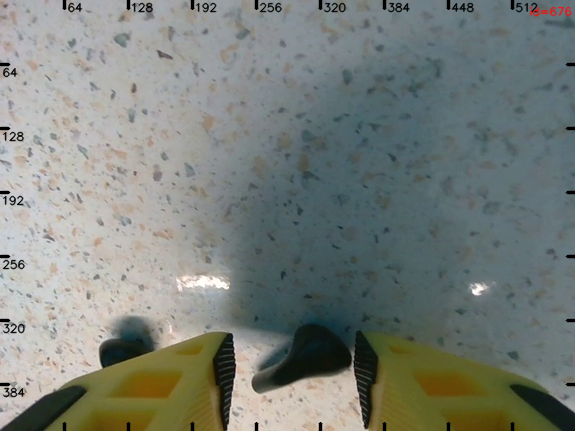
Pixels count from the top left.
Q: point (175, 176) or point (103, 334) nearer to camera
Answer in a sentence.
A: Between point (175, 176) and point (103, 334), the one that comes first in depth is point (175, 176).
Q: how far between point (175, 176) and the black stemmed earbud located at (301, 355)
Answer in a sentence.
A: Measured point to point, point (175, 176) and the black stemmed earbud located at (301, 355) are 58 millimetres apart.
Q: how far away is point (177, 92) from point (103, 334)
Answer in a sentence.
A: Between point (103, 334) and point (177, 92), the distance is 83 millimetres.
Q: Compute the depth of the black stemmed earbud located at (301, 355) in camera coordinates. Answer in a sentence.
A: The black stemmed earbud located at (301, 355) sits 93 millimetres from the camera.
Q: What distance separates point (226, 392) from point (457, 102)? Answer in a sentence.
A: A straight line from point (226, 392) to point (457, 102) would be 86 millimetres long.
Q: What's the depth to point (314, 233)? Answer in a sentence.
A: The image puts point (314, 233) at a depth of 90 millimetres.
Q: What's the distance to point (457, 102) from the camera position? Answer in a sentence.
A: The distance from the camera to point (457, 102) is 75 millimetres.
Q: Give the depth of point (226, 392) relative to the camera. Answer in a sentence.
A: The distance between the lens and point (226, 392) is 86 millimetres.
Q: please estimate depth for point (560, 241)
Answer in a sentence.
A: Point (560, 241) is at a depth of 78 millimetres.
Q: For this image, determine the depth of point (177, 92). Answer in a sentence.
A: The estimated depth of point (177, 92) from the camera is 88 millimetres.
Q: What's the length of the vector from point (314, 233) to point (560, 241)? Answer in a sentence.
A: A string stretched from point (314, 233) to point (560, 241) would measure 56 millimetres.
